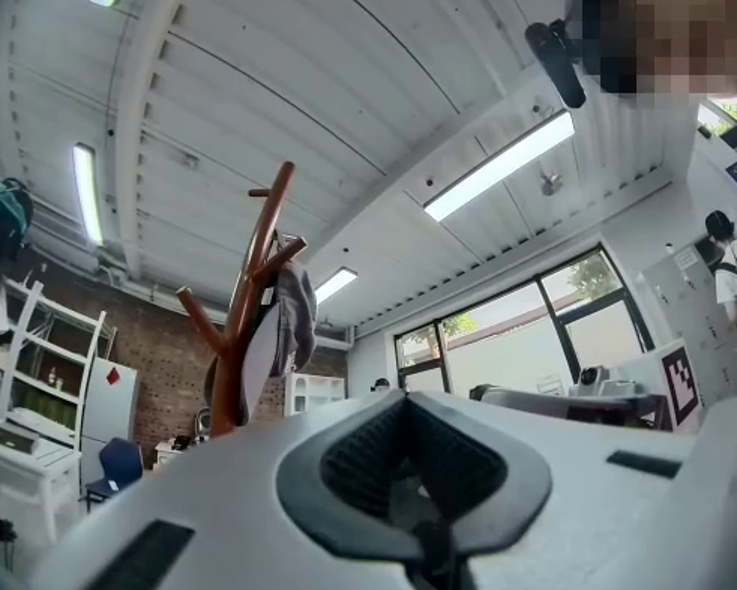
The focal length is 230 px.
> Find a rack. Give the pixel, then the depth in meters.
249,298, 0.3 m
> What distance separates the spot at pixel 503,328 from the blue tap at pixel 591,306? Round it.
I can't answer that: there isn't a blue tap in the photo.
